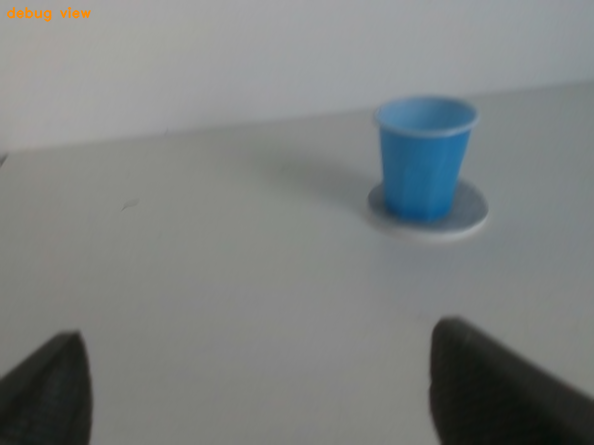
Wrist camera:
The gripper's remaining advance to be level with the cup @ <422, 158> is 29.0 centimetres.
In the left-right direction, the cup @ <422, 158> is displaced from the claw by 12.2 centimetres right.
